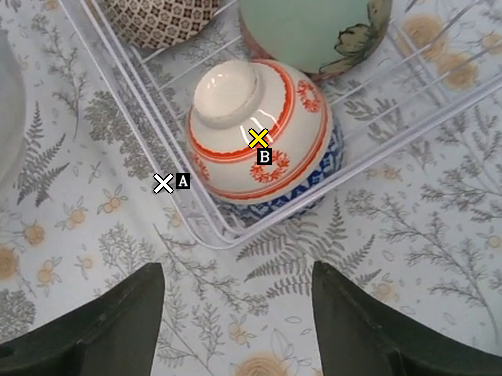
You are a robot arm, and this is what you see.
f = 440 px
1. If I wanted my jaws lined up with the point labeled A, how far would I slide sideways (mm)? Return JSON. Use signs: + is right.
{"right_mm": -64}
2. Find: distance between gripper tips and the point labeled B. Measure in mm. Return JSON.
{"estimate_mm": 154}
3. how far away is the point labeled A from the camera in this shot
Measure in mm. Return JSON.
{"estimate_mm": 369}
